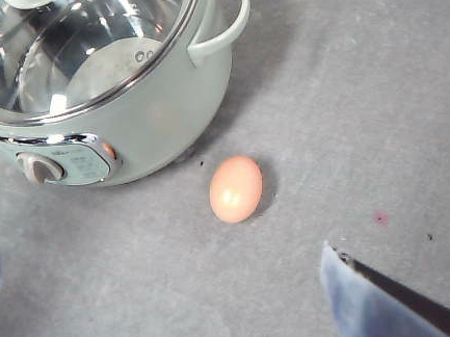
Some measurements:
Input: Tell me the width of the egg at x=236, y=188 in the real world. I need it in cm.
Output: Roughly 4.3 centimeters
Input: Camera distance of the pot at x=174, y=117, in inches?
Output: Roughly 14.8 inches
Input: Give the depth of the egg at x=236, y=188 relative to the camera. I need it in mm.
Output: Roughly 376 millimeters
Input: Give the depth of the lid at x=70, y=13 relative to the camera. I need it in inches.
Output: Roughly 18.5 inches
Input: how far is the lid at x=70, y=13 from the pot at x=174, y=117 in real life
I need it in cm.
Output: Roughly 18.0 centimeters
